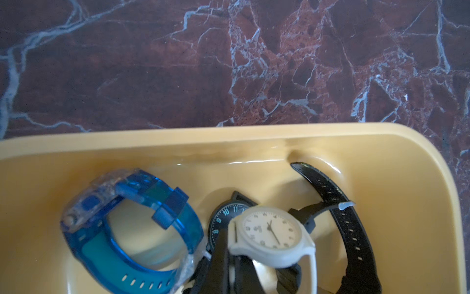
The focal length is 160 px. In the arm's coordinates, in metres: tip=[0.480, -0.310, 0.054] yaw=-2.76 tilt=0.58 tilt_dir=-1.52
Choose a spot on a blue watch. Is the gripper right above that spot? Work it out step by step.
Blue watch: pixel (118, 273)
Where the gripper would land: (227, 223)
Error right in the picture ≈ -0.069 m
Error up in the picture ≈ -0.023 m
Picture right, in the arm's axes = (cos(yaw), sin(yaw)) = (cos(-2.76), sin(-2.76)) = (-0.928, -0.372)
Picture up, in the arm's axes = (-sin(yaw), cos(yaw)) = (0.372, -0.928)
Move = error right × picture right + error up × picture up = -0.069 × (-0.928, -0.372) + (-0.023) × (0.372, -0.928) = (0.055, 0.047) m
Target = tip + move = (0.480, -0.310) + (0.055, 0.047) = (0.535, -0.263) m
Length of the move = √(0.055² + 0.047²) = 0.072 m
Lined up (within 0.02 m)? 0.072 ≥ 0.02, so no
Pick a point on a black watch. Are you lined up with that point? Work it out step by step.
Black watch: pixel (359, 282)
Where the gripper would land: (227, 223)
Error right in the picture ≈ 0.101 m
Error up in the picture ≈ -0.046 m
Picture right, in the arm's axes = (cos(yaw), sin(yaw)) = (cos(-2.76), sin(-2.76)) = (-0.928, -0.372)
Picture up, in the arm's axes = (-sin(yaw), cos(yaw)) = (0.372, -0.928)
Move = error right × picture right + error up × picture up = 0.101 × (-0.928, -0.372) + (-0.046) × (0.372, -0.928) = (-0.111, 0.005) m
Target = tip + move = (0.480, -0.310) + (-0.111, 0.005) = (0.369, -0.305) m
Length of the move = √((-0.111)² + 0.005²) = 0.111 m
Lined up (within 0.02 m)? 0.111 ≥ 0.02, so no
